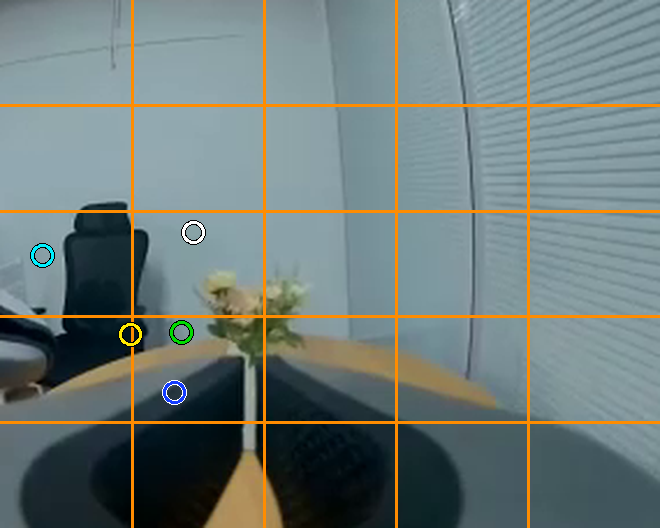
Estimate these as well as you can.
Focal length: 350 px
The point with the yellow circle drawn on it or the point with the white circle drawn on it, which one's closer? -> The point with the yellow circle drawn on it.
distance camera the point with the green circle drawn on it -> Around 7.0 feet.
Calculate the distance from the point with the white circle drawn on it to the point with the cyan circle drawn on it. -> Around 3.5 feet.
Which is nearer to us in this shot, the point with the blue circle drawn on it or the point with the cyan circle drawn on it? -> The point with the blue circle drawn on it.
